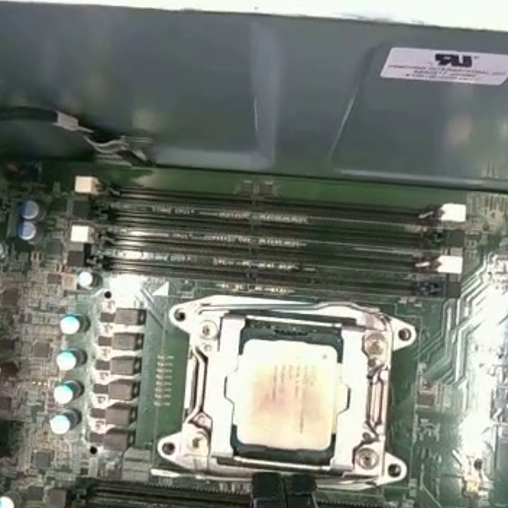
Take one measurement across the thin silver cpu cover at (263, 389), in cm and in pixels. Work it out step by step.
Real span ≈ 8.4 cm
Edge pixels: (184, 384), (389, 399)
Apparent span = √((389 - 184)² + (399 - 384)²) = 206 px
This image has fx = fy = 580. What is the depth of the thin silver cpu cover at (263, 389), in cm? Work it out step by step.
Depth = focal length × real span / apparent span = 580 × 8.4 / 206 = 23.7 cm
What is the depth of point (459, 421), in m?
0.24
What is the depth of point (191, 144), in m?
0.23
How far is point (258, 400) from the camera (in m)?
0.23
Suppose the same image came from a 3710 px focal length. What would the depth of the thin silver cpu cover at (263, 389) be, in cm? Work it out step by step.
Depth = focal length × real span / apparent span = 3710 × 8.4 / 206 = 151.3 cm
